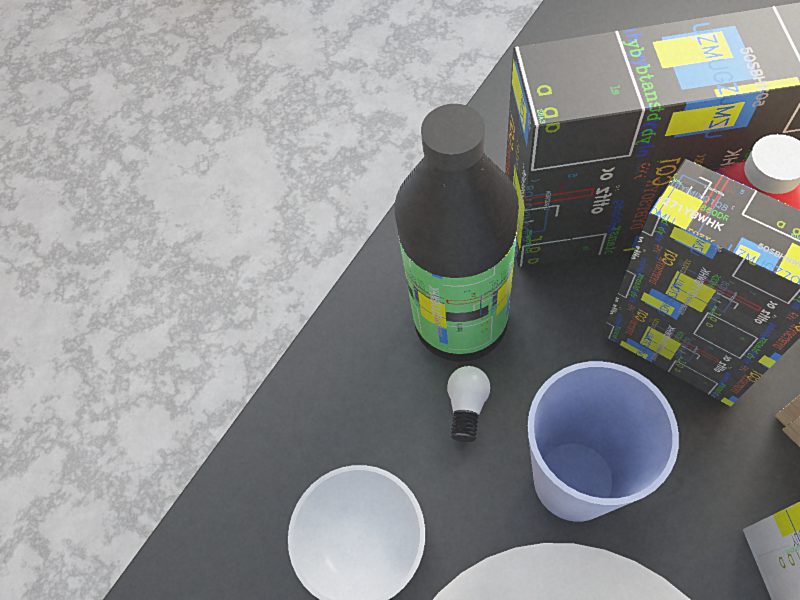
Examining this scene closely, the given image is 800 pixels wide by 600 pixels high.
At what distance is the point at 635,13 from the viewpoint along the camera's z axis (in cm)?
64.1

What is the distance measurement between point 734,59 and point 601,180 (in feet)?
0.321

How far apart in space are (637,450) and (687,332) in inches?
3.19

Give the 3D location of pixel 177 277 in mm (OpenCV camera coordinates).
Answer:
(-480, -48, 1558)

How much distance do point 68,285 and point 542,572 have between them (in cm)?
141.4

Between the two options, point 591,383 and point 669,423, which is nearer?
point 669,423

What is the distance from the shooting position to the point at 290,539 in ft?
1.440

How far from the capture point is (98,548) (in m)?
1.316

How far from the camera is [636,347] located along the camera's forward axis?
1.616ft

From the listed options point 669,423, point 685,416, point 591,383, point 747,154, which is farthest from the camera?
point 685,416

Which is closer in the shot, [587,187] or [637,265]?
[637,265]

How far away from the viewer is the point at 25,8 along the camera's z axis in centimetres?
198.9

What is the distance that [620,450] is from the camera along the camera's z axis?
0.438 m

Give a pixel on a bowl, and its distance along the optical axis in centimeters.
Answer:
[356,535], 46.1 centimeters

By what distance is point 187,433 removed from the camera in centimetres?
139.8

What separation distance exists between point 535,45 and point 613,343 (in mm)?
210

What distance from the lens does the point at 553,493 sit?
0.386m

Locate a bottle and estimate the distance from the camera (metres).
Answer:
[457,237], 0.372 metres

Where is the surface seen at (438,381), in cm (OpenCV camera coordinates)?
(2.7, 5.7, 50.6)
